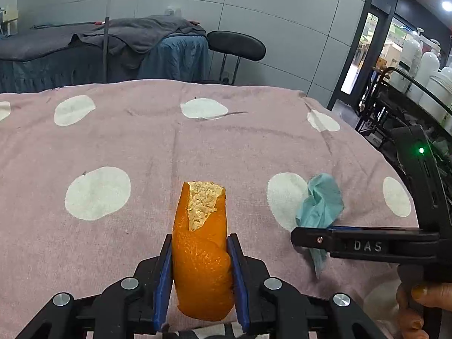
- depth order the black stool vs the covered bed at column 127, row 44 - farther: The black stool.
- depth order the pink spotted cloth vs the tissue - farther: The pink spotted cloth.
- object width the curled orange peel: 2.6 centimetres.
